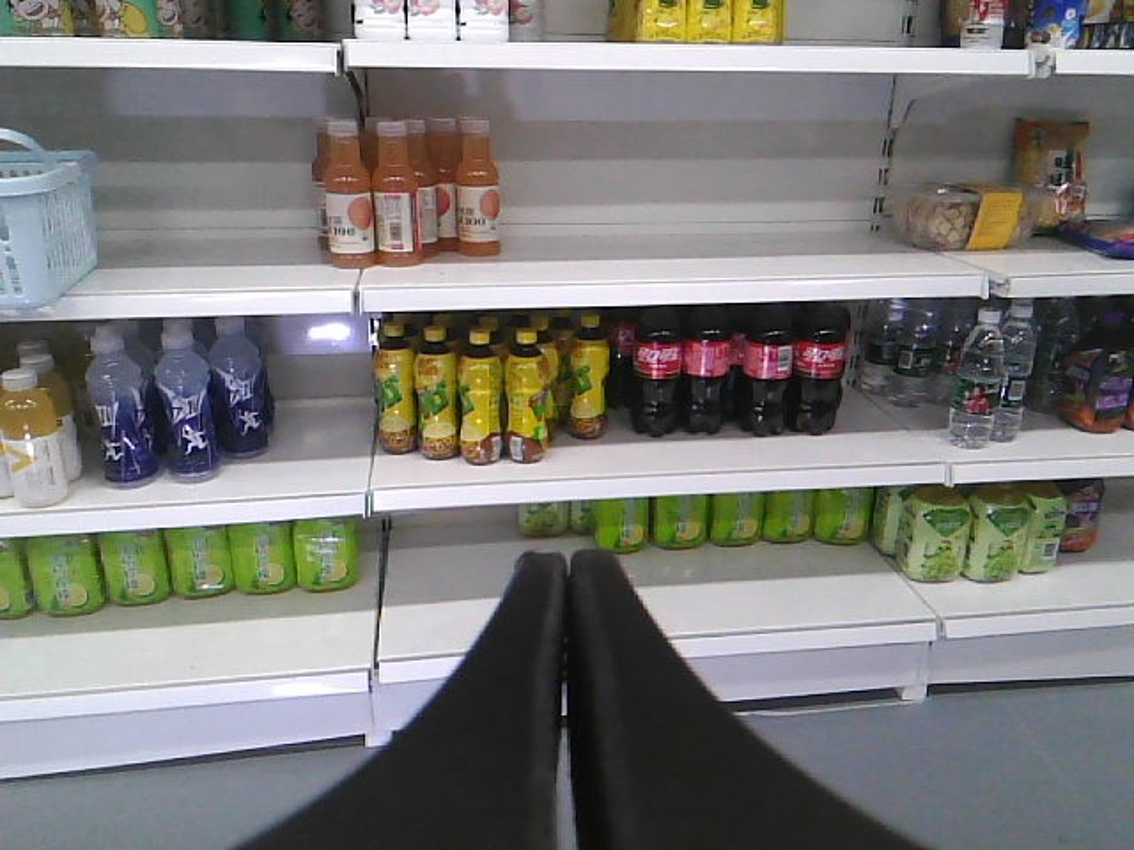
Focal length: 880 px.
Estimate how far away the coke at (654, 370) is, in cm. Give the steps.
True span ≈ 7.2 cm
Edge pixels: (635, 369), (680, 373)
Apparent span = √((680 - 635)² + (373 - 369)²) = 45 px
Depth = focal length × true span / apparent span = 880 × 7.2 / 45 = 140.8 cm
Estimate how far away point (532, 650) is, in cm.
8.9
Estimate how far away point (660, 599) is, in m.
1.445
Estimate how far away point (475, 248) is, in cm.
133.4
